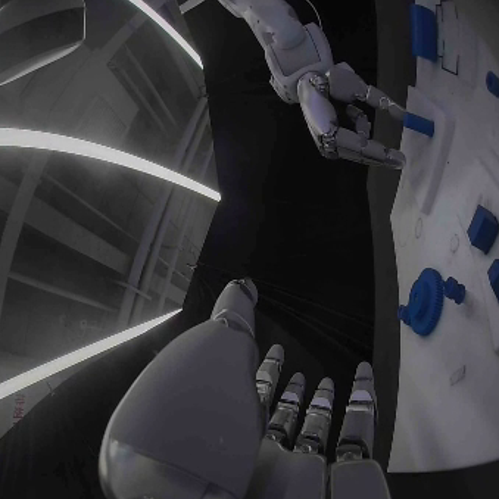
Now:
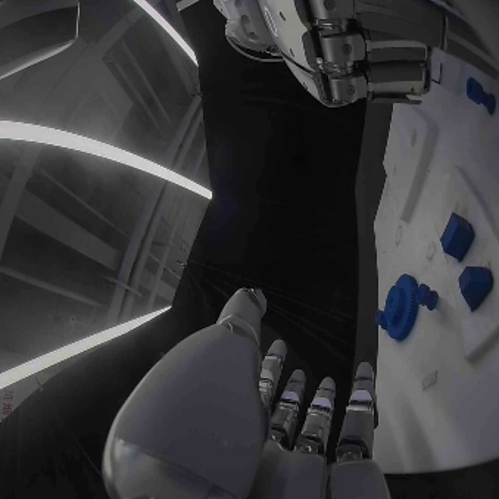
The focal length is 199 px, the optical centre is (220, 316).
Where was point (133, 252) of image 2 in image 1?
[142, 256]
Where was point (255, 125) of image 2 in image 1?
[262, 125]
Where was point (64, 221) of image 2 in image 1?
[73, 226]
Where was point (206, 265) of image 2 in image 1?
[216, 267]
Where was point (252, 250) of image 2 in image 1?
[262, 251]
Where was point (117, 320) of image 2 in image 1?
[127, 323]
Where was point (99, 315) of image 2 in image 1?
[109, 319]
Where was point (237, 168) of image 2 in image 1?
[246, 168]
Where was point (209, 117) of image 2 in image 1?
[216, 118]
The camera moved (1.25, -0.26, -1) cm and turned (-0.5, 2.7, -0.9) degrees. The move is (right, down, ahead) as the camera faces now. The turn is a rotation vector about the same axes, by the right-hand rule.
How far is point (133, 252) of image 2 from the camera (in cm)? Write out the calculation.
Match in image 1: (142, 256)
Lens distortion: too large to triangulate
Depth ≈ 206.8 cm
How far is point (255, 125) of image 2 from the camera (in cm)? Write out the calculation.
Match in image 1: (262, 125)
Lens distortion: too large to triangulate
Depth ≈ 100.6 cm
